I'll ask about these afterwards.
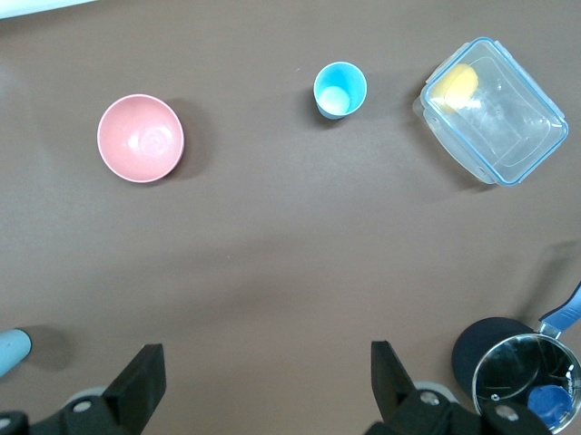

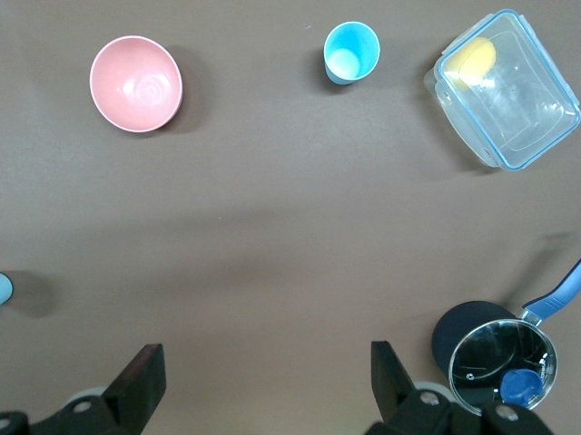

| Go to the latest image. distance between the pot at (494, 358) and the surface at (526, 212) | 0.257 m |
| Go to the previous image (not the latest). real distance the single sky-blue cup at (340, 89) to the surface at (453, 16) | 0.219 m |
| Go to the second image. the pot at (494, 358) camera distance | 0.600 m |
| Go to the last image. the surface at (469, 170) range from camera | 0.581 m |
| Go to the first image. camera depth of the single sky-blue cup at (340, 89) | 0.575 m |
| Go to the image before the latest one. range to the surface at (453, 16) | 0.569 m |
